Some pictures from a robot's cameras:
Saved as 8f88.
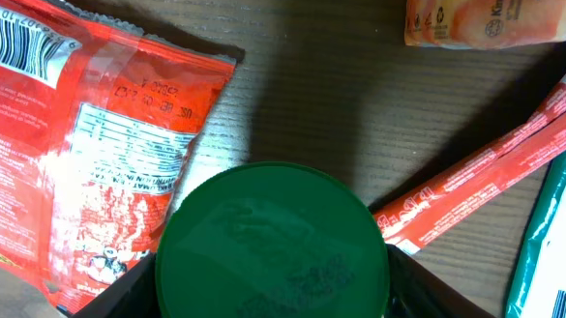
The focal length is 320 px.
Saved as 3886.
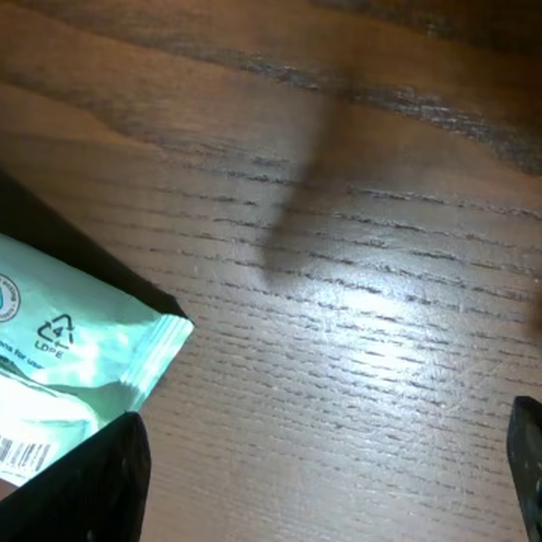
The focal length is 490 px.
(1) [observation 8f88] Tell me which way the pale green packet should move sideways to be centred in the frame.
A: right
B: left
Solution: B
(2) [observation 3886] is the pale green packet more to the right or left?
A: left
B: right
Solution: A
